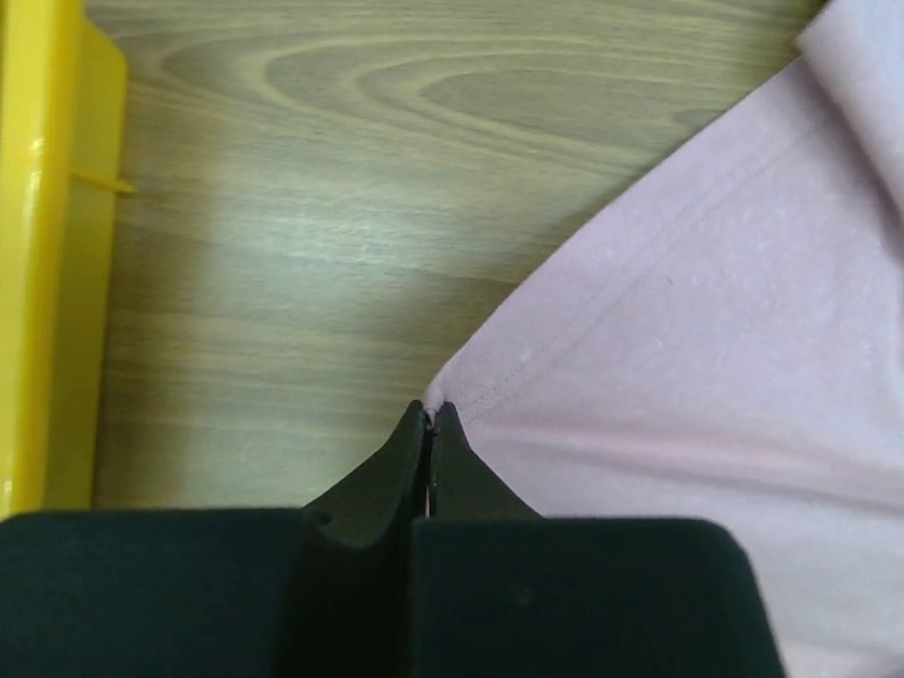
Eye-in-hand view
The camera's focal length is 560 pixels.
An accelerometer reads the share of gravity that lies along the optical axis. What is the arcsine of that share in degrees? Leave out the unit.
84
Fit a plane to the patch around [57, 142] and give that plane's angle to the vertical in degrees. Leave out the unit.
9
